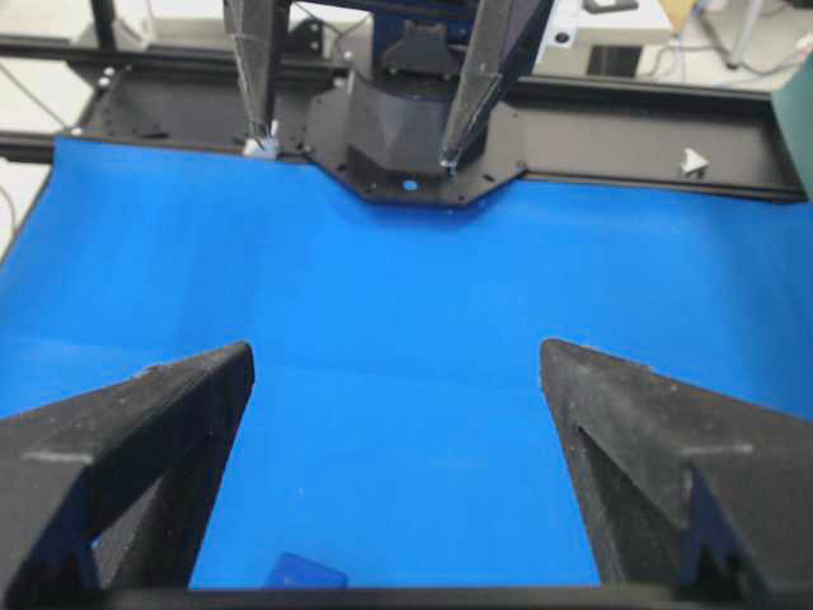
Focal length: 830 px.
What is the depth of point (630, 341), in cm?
61.6
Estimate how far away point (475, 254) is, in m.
0.667
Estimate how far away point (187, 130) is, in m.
0.774
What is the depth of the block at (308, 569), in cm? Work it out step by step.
Physical size ≈ 3.6 cm
Edge pixels: (270, 570), (336, 569)
Size in the image = sqrt((336 - 270)^2 + (570 - 569)^2) = 66 px
Depth = focal length * physical size / size in the image = 830 * 3.6 / 66 = 45.3 cm
